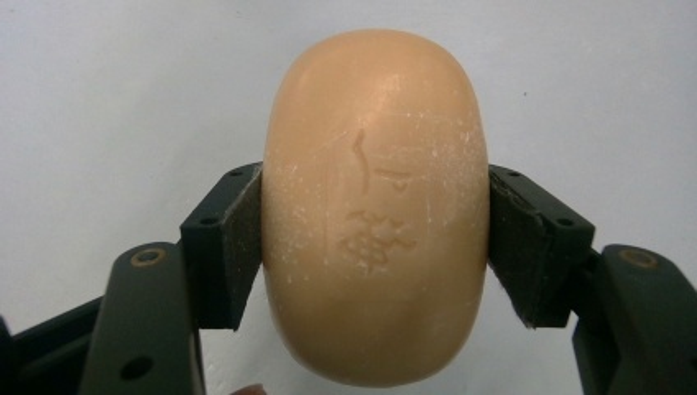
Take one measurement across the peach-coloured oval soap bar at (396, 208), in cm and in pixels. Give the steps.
Physical size ≈ 5.2 cm
Edge pixels: (262, 208), (487, 208)
Size in the image = 487 - 262 = 225 px
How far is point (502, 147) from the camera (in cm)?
16.7
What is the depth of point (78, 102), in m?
0.17
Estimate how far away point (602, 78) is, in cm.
17.1
